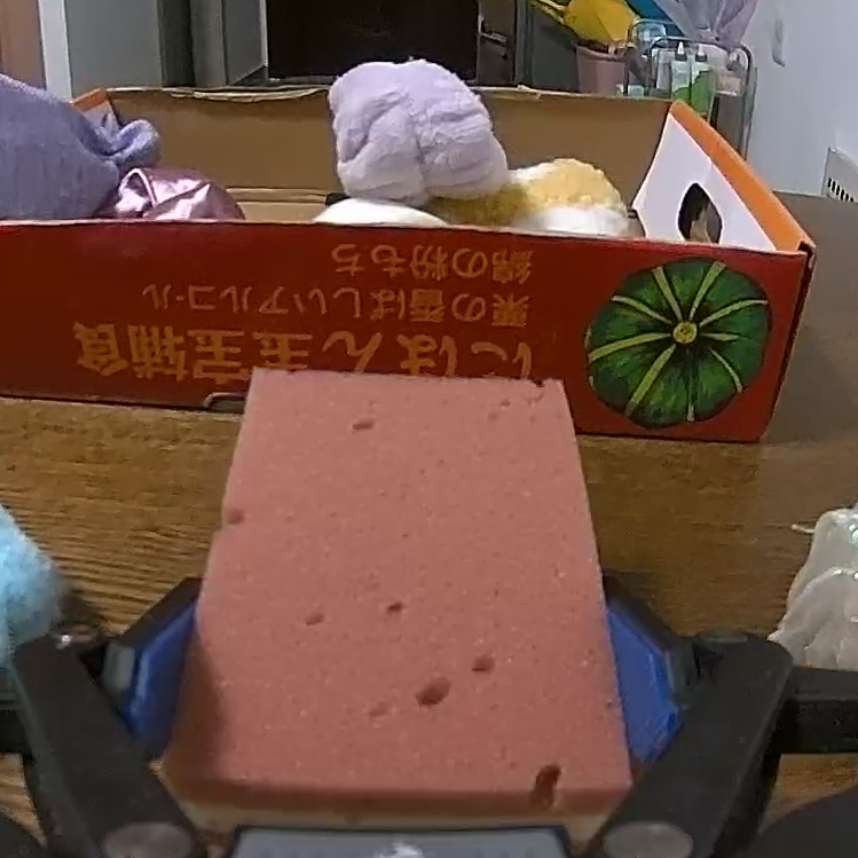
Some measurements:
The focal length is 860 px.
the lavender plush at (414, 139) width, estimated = 5 centimeters
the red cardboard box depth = 25 centimeters
